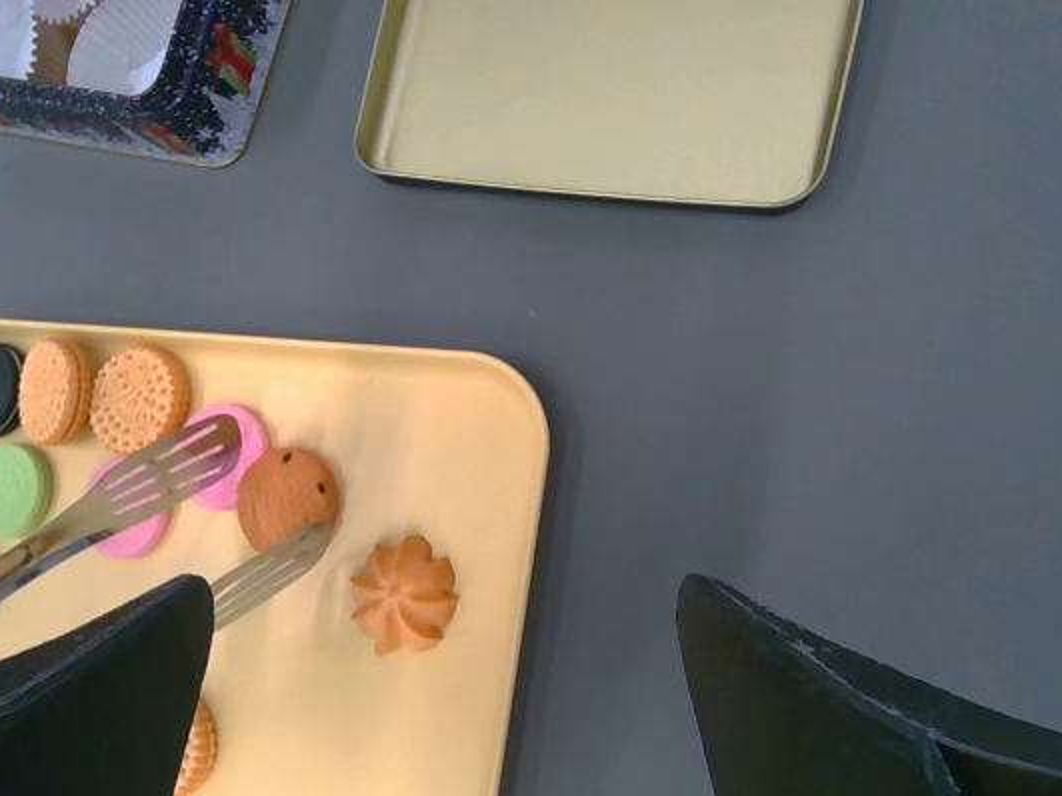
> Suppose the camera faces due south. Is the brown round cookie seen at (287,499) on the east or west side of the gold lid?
East.
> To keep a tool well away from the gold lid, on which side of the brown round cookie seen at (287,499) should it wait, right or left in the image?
Left.
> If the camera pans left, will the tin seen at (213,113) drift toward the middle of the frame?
Yes.
